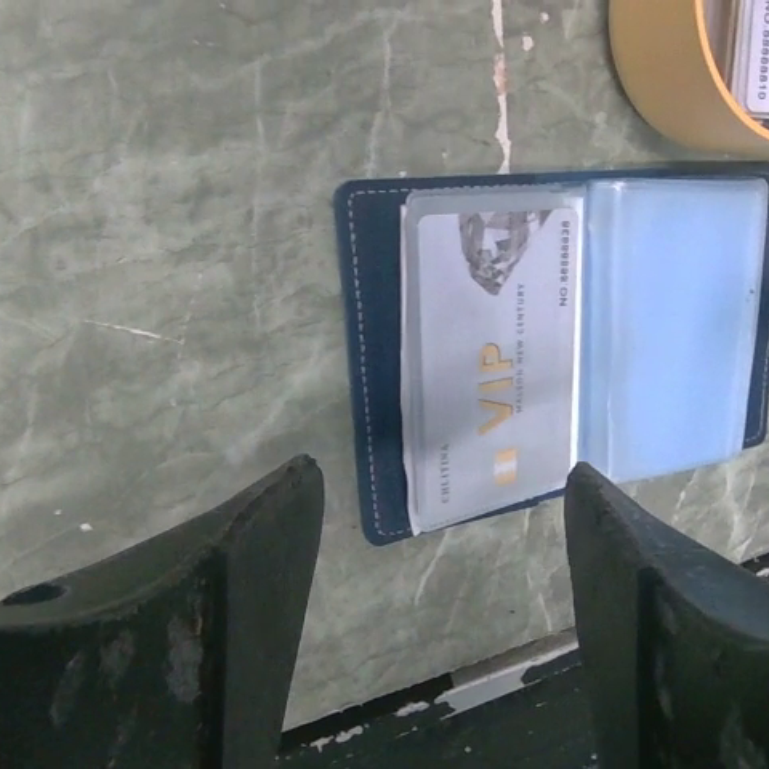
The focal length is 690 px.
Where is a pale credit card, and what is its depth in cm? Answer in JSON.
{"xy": [494, 260], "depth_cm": 18.9}
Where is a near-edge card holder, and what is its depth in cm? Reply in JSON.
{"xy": [691, 305], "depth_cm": 22.4}
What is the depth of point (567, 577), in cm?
24.5
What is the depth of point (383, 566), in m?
0.212
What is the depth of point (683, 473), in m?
0.258
